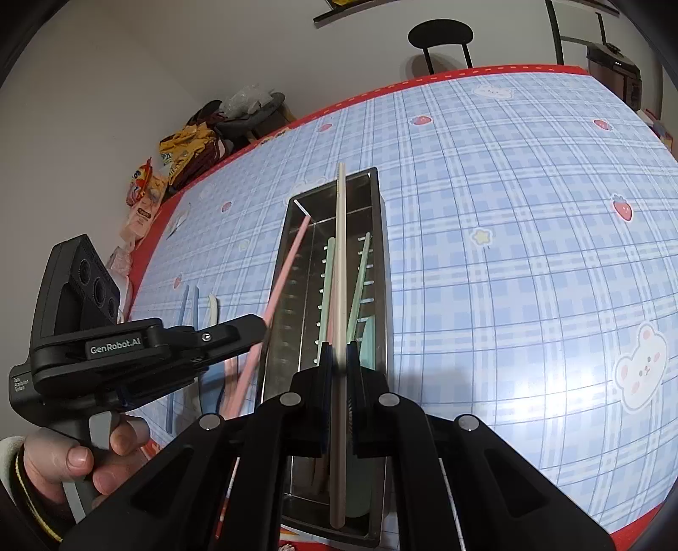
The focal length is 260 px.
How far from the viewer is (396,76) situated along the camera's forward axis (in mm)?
877

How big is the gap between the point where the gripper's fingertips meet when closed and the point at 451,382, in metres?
0.082

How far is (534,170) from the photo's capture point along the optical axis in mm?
181

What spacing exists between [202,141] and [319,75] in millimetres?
602

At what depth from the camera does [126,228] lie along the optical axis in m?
0.664

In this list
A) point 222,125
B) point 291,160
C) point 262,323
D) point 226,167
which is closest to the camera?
point 262,323

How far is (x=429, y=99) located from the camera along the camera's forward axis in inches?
12.14

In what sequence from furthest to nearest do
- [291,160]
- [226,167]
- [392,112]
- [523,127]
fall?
[226,167]
[291,160]
[392,112]
[523,127]

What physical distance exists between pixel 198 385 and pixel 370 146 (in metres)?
0.364

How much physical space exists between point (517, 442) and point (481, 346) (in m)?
0.072

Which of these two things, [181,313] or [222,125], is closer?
[181,313]

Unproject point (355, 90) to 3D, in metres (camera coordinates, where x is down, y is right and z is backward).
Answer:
(-0.884, 0.083, -0.967)

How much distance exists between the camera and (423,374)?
6.38 inches

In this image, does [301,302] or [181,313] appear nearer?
[301,302]

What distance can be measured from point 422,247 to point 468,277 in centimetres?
4.7

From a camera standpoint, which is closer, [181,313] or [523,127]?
[523,127]

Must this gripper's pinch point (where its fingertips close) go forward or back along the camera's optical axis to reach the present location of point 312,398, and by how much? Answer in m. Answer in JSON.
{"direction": "back", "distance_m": 0.047}

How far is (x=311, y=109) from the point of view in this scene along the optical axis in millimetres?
1072

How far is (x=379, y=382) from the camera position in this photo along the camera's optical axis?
92 millimetres

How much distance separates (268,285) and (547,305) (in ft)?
0.849

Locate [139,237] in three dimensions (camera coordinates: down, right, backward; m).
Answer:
(-0.151, -0.676, -0.694)

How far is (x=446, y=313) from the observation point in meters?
0.174

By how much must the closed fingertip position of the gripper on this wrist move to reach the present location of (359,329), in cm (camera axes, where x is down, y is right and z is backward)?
(0.0, 1.6, -6.7)

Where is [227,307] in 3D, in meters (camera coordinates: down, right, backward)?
(0.031, -0.132, -0.294)

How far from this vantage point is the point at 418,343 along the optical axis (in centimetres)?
17.4

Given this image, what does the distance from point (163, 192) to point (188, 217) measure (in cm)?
43.0

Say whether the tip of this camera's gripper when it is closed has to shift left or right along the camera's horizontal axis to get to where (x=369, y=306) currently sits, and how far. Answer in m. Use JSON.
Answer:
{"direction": "right", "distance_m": 0.024}
